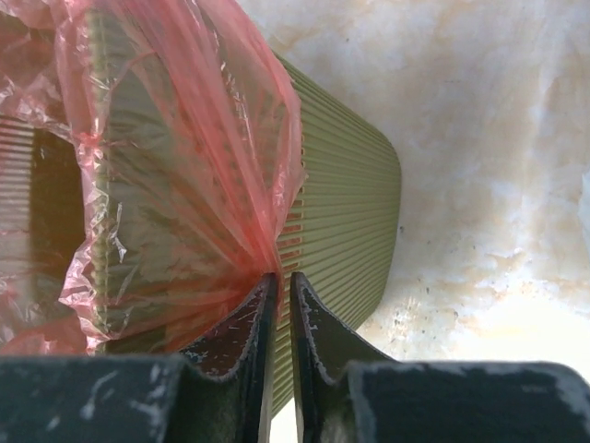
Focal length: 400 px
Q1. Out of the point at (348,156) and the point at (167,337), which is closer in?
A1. The point at (167,337)

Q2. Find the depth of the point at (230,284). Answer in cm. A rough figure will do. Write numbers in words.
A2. Thirteen centimetres

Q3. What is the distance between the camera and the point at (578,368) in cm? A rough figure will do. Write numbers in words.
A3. Twenty-nine centimetres

